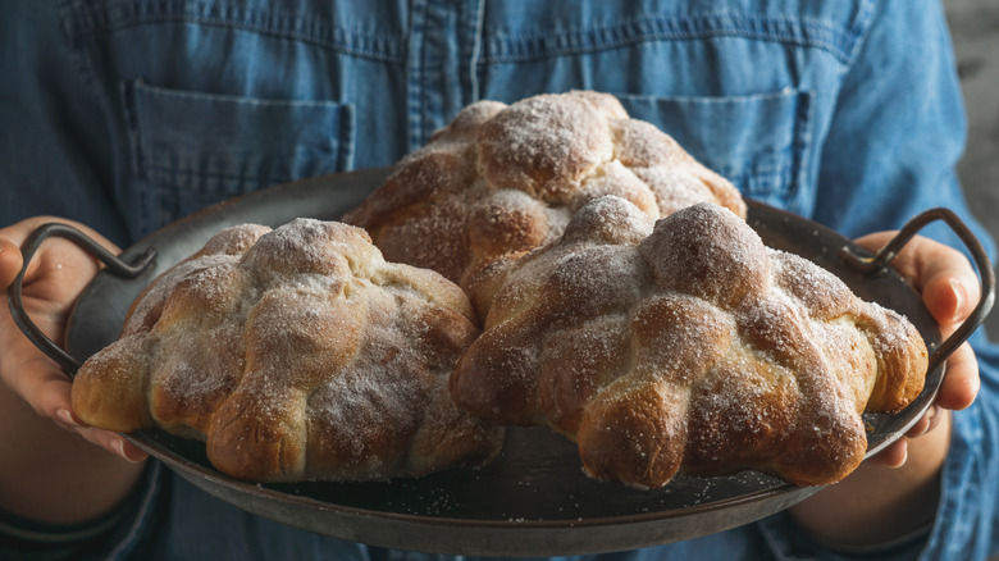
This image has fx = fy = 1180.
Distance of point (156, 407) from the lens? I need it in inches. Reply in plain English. Point (156, 407) sits 16.5 inches from the camera.
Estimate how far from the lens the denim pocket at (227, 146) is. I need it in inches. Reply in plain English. The camera is separated from the denim pocket at (227, 146) by 27.0 inches.
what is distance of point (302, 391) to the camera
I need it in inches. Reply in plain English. From the viewpoint of this photo, point (302, 391) is 16.2 inches away.
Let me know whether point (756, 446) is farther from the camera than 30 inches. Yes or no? No
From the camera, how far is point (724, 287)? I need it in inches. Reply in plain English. The picture puts point (724, 287) at a depth of 16.0 inches.
